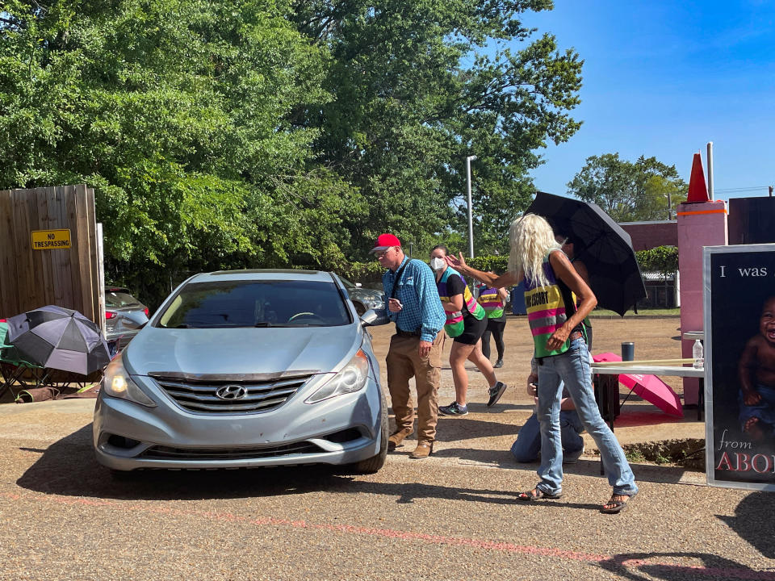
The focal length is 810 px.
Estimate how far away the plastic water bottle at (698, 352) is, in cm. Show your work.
Edges: (697, 339), (698, 368)
Actual size ≈ 23.1 cm
Apparent size = √((698 − 697)² + (368 − 339)²) = 29 px
Depth = focal length × actual size ÷ apparent size = 810 × 23.1 ÷ 29 = 645.2 cm
